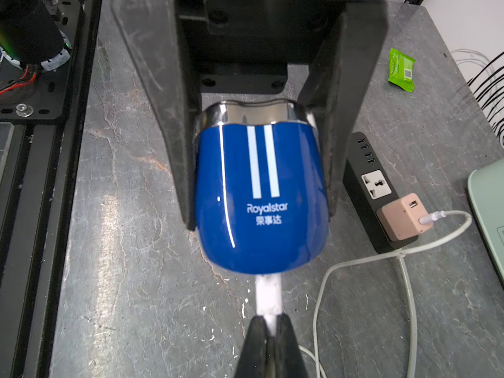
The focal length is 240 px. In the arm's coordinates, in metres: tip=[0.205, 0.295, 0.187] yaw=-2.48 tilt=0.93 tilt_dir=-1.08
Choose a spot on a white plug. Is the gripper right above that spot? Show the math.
White plug: pixel (268, 293)
Where the gripper would land: (234, 317)
Offset right in the image ≈ -0.003 m
Offset up in the image ≈ 0.010 m
Image right, in the arm's axes = (cos(yaw), sin(yaw)) = (cos(-2.48), sin(-2.48)) = (-0.789, -0.614)
Image up, in the arm's axes = (-sin(yaw), cos(yaw)) = (0.614, -0.789)
Move = offset right * image right + offset up * image up = -0.003 * (-0.789, -0.614) + 0.010 * (0.614, -0.789) = (0.009, -0.006) m
Target = tip + move = (0.205, 0.295) + (0.009, -0.006) = (0.214, 0.289) m
Distance to move = sqrt(0.009^2 + (-0.006)^2) = 0.011 m
Lined up (within 0.02 m)? 0.011 < 0.02, so yes
